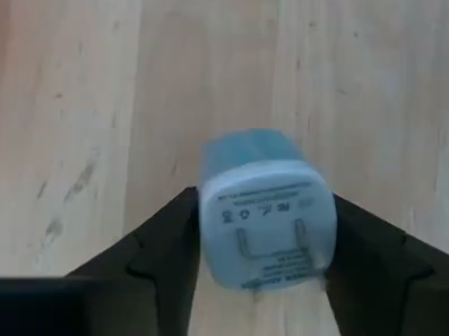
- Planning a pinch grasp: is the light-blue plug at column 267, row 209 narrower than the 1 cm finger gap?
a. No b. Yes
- a
